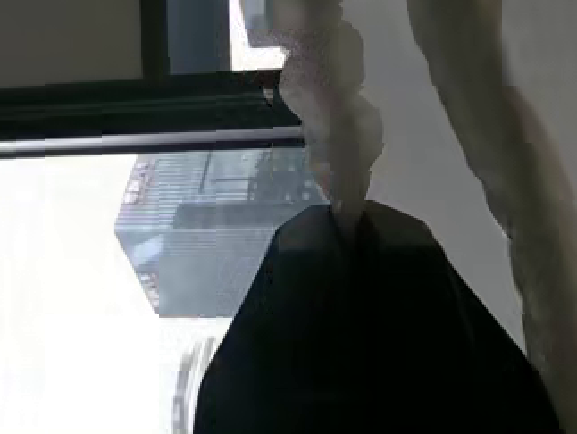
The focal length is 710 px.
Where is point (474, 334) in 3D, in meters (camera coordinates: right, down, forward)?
(0.018, 0.011, 0.069)

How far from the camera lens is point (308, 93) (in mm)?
89

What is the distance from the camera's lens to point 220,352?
7.2cm

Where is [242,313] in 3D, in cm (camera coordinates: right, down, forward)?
(-0.5, 1.0, 7.6)

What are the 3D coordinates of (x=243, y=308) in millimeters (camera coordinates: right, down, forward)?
(-5, 10, 76)

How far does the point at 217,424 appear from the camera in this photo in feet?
0.214

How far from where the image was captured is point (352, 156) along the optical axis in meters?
0.088

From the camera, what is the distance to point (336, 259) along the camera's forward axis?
0.260 feet

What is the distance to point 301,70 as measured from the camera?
0.291 ft

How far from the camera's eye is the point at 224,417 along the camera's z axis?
2.57 inches

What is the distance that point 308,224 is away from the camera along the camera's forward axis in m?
0.087

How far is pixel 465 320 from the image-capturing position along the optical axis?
0.070 meters
